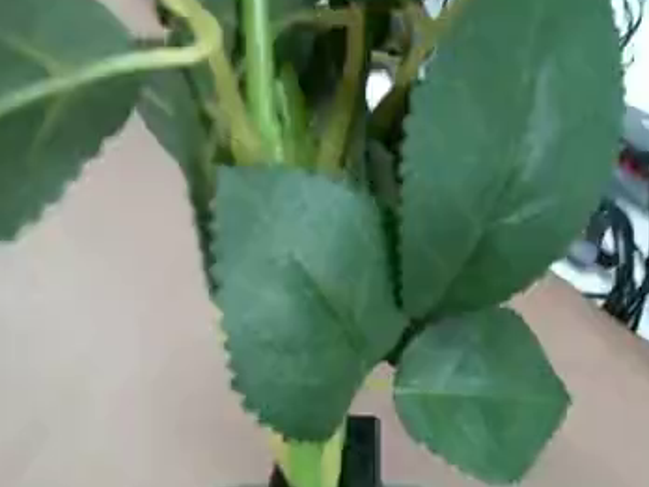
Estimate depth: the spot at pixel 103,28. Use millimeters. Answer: Roughly 87 mm
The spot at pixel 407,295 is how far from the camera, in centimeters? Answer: Roughly 9.5 cm
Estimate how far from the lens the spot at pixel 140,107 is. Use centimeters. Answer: Roughly 9.6 cm
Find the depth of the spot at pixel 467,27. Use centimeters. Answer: Roughly 8.1 cm
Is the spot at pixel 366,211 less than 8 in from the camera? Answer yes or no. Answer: Yes
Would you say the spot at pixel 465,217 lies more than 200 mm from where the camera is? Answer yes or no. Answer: No
